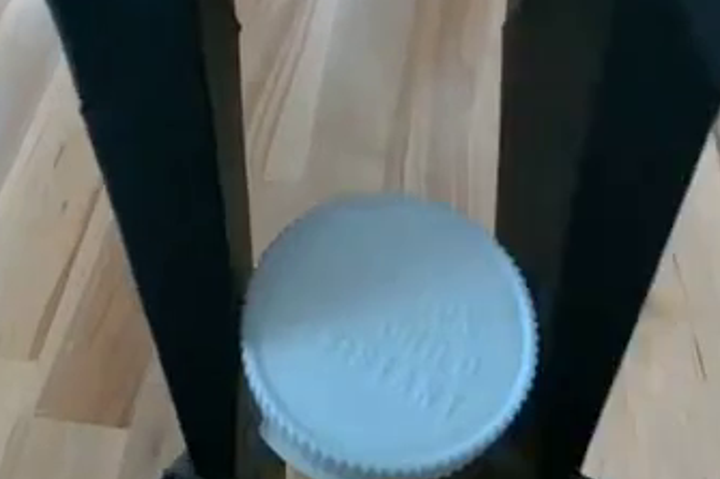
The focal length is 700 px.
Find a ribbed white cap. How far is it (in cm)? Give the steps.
Pixel: (390, 346)
Edge pixels: (245, 374), (531, 302)
Span in the image = √((531 − 245)² + (374 − 302)²) = 295 px
Real span ≈ 2.8 cm
Depth = focal length × real span ÷ span in the image = 700 × 2.8 ÷ 295 = 6.6 cm
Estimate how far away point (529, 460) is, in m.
0.078
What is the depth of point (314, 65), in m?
0.337
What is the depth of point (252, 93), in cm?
33.0
